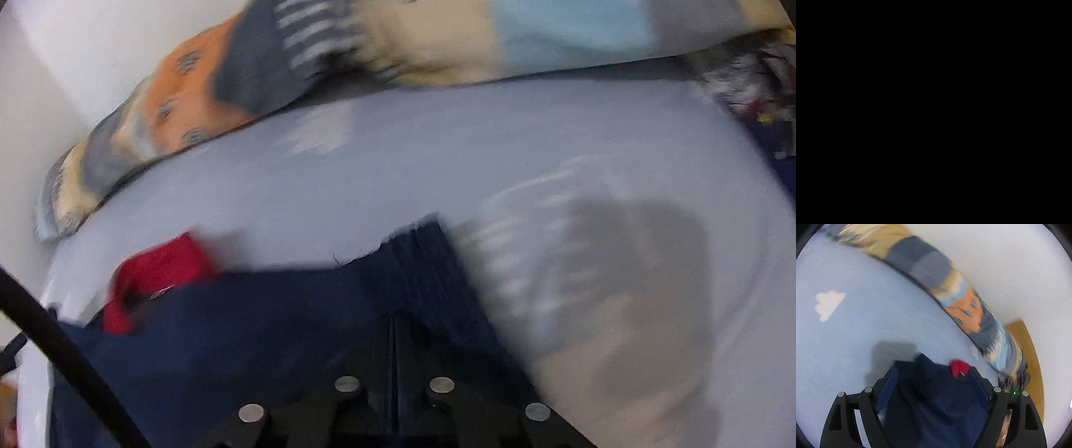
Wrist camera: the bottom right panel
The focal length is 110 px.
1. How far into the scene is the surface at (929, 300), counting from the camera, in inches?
Its depth is about 15.1in.
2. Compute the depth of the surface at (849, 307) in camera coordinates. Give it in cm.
Close to 16.6cm.
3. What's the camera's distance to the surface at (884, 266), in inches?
11.1in.
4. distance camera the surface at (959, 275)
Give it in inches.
It's roughly 14.9in from the lens.
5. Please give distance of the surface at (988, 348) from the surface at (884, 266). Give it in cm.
About 57.9cm apart.
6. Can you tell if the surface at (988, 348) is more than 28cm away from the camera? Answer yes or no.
yes
